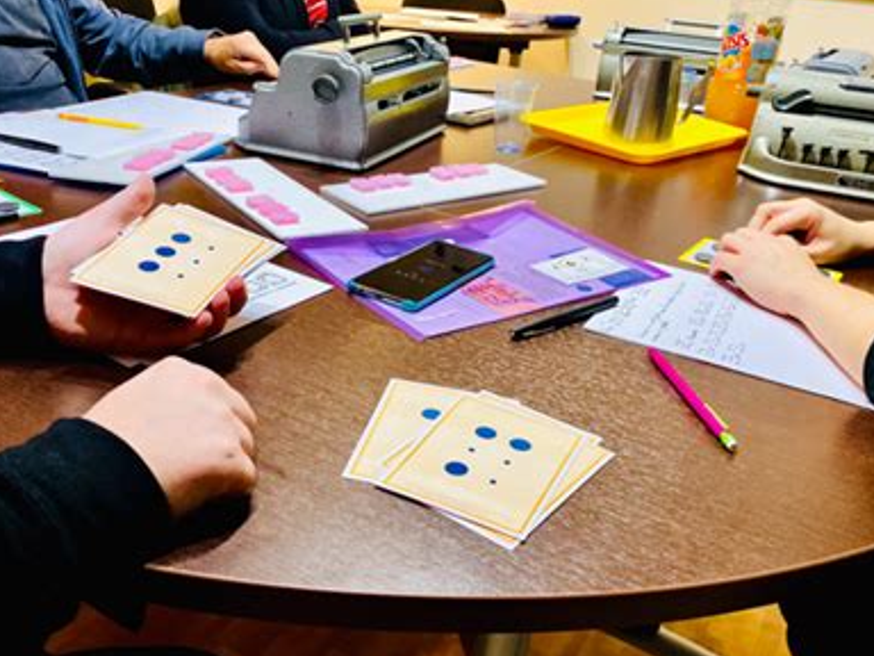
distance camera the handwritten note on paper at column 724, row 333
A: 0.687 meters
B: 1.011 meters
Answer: B
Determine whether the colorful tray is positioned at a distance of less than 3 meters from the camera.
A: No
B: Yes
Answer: B
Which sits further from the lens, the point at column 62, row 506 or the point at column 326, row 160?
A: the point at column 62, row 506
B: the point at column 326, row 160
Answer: B
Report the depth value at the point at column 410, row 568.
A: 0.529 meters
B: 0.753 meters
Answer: B
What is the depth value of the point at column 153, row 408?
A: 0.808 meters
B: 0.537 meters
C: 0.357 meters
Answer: A
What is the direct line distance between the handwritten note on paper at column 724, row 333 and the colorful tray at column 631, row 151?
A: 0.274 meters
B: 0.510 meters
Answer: B
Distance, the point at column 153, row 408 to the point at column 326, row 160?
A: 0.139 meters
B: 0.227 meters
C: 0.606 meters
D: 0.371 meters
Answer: C
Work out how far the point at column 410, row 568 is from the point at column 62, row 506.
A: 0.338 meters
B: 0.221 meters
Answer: B
